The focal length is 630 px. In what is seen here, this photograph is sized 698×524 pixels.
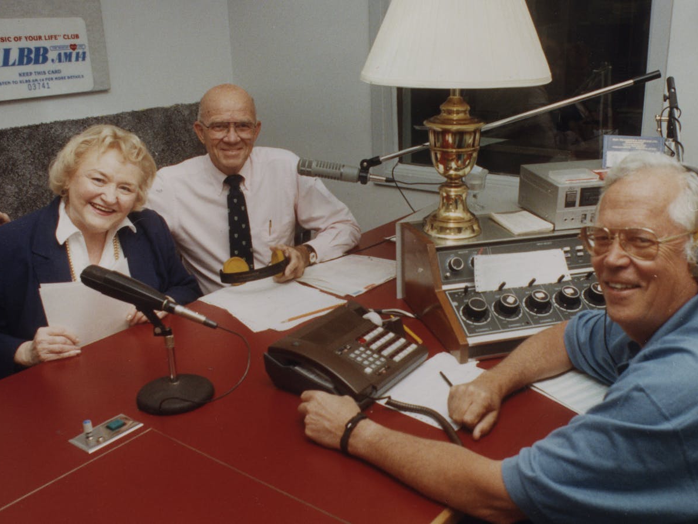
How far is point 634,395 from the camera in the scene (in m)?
0.85

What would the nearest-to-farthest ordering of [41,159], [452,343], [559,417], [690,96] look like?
[559,417], [452,343], [690,96], [41,159]

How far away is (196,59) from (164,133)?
0.43m

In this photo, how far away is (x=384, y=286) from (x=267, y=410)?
703 millimetres

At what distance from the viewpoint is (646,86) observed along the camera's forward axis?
2.21 meters

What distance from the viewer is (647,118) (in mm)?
2241

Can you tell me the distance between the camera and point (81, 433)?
1143 mm

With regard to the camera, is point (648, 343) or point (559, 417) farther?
point (559, 417)

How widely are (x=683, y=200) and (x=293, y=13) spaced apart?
2417 millimetres

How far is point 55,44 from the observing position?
8.21 ft

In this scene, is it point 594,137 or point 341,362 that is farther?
point 594,137

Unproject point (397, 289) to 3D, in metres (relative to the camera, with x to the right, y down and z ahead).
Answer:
(0.13, 0.08, 1.77)

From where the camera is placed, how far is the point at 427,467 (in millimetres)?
982

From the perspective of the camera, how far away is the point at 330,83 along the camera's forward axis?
296 cm

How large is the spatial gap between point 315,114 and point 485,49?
1722mm

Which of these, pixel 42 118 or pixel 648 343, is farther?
pixel 42 118

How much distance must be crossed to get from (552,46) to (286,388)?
186 centimetres

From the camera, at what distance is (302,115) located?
3104mm

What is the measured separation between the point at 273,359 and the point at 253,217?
1.19m

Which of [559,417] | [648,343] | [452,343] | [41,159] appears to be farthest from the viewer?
[41,159]

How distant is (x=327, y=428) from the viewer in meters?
1.09

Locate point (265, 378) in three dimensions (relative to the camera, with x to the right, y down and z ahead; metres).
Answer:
(-0.18, 0.24, 1.34)

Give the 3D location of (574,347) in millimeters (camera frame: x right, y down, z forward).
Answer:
(462, 175, 1309)
